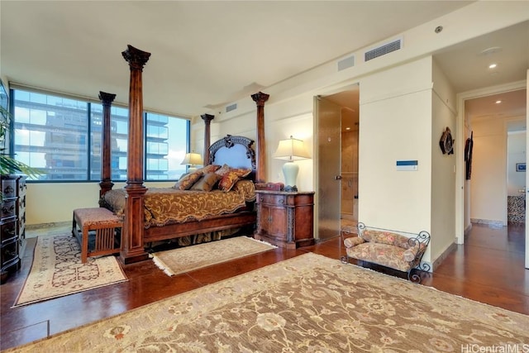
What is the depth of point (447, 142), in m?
3.14
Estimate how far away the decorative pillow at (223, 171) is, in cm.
497.7
